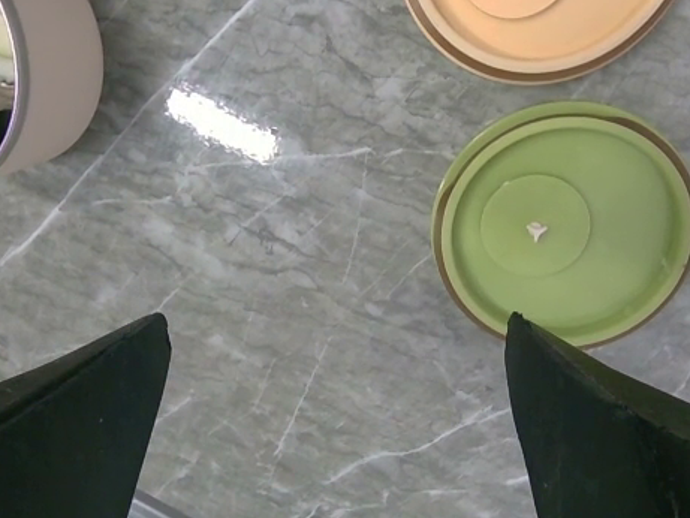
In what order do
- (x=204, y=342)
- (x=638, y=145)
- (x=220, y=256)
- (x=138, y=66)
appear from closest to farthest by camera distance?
(x=638, y=145) < (x=138, y=66) < (x=220, y=256) < (x=204, y=342)

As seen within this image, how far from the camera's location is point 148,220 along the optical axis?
12.15 inches

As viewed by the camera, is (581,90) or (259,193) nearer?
(581,90)

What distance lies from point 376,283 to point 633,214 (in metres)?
0.122

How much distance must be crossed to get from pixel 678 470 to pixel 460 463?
27.1 cm

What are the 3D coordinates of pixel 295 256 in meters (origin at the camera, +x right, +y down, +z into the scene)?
(-0.025, -0.001, 0.299)

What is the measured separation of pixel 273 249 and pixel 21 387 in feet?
0.673

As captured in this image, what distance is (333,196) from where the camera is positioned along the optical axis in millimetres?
285

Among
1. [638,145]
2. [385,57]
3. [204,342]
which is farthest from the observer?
[204,342]

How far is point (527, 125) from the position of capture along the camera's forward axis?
24.2 cm

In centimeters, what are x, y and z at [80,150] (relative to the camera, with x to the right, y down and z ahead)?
(-13.6, -5.6, 30.2)

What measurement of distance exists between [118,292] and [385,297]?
14.9 centimetres

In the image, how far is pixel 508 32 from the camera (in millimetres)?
236

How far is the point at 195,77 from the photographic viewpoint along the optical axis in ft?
0.910

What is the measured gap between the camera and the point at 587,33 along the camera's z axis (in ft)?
0.755

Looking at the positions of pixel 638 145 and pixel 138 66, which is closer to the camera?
pixel 638 145

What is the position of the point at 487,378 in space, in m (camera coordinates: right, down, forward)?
(0.073, 0.061, 0.302)

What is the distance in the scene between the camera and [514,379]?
141 mm

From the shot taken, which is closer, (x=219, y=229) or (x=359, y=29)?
(x=359, y=29)

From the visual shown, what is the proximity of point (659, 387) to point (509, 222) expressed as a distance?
4.60 inches

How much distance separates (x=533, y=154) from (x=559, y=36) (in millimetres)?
48

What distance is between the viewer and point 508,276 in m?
0.271

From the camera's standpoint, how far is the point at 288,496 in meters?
0.356
